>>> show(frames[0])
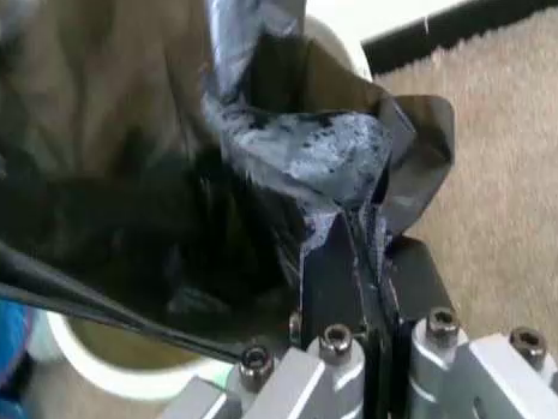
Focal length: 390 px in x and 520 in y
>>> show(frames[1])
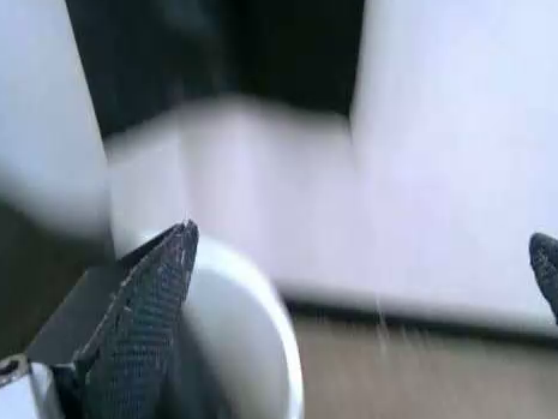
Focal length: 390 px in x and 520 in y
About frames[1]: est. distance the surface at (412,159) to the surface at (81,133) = 466 millimeters
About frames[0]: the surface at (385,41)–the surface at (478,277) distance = 311 millimeters
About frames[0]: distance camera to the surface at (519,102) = 513 millimeters
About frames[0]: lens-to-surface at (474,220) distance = 466 millimeters
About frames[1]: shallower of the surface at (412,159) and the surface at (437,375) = the surface at (412,159)
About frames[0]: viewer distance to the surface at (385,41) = 600 millimeters
